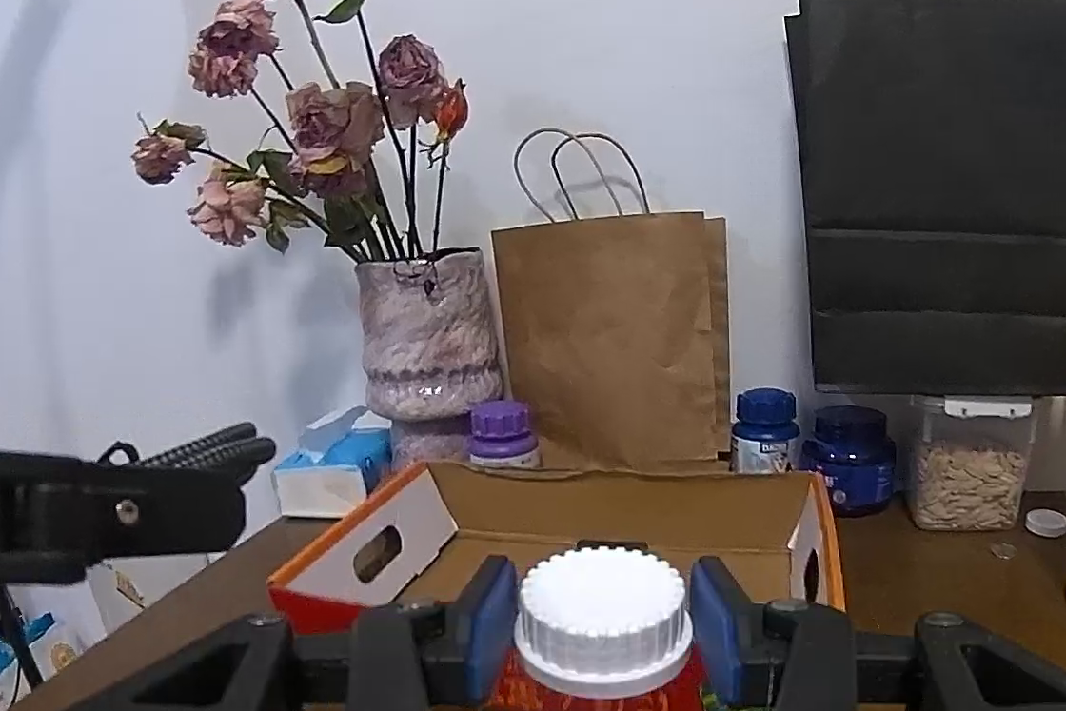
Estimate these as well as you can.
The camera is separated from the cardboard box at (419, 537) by 0.547 m.
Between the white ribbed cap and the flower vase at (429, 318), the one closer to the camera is the white ribbed cap.
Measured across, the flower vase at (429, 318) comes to 0.124 m.
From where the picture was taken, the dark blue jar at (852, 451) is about 0.592 m away.
